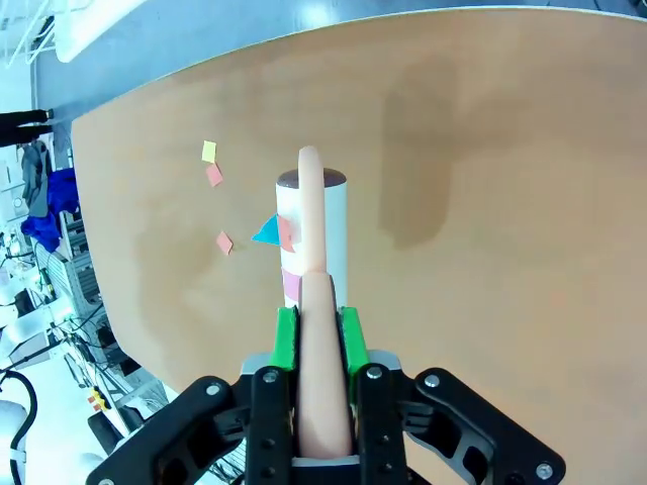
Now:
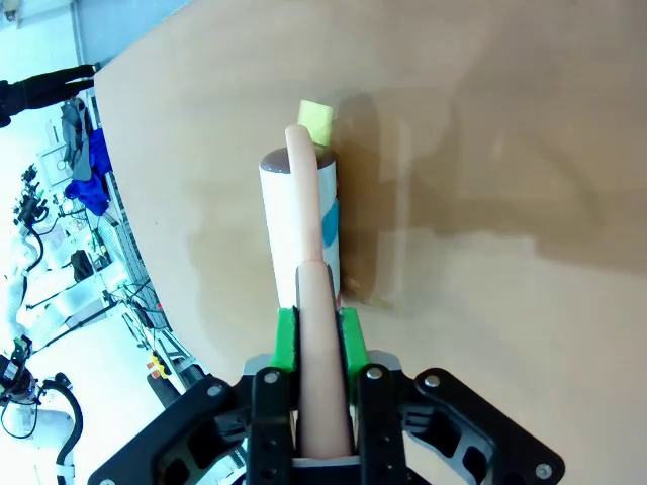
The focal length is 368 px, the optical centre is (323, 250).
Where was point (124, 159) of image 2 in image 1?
[91, 186]
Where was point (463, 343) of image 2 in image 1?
[281, 257]
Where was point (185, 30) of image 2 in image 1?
[147, 99]
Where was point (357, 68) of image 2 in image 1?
[227, 123]
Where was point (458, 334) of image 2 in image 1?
[278, 253]
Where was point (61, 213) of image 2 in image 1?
[8, 255]
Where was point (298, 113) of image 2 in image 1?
[203, 147]
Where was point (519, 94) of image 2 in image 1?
[284, 128]
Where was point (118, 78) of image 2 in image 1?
[95, 125]
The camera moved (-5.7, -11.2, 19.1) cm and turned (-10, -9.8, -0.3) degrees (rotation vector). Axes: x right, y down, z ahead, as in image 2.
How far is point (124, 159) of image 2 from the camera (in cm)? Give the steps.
In image 1: (91, 186)
Lens distortion: too large to triangulate
Depth by eye ≈ 51.2 cm
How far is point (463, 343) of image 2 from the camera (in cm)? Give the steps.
In image 1: (281, 257)
Lens distortion: too large to triangulate
Depth by eye ≈ 19.3 cm
